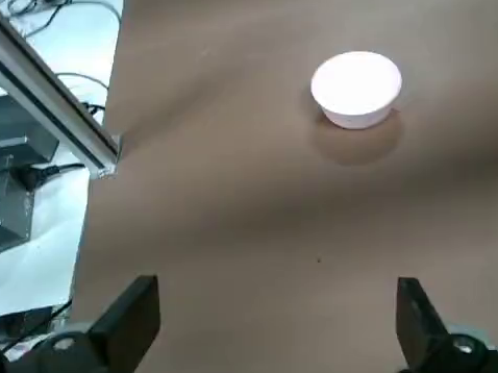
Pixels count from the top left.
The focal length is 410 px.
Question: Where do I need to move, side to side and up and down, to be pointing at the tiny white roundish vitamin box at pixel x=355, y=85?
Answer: 0.073 m to the right, 0.089 m up.

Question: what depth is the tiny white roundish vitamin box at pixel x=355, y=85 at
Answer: 0.548 m.

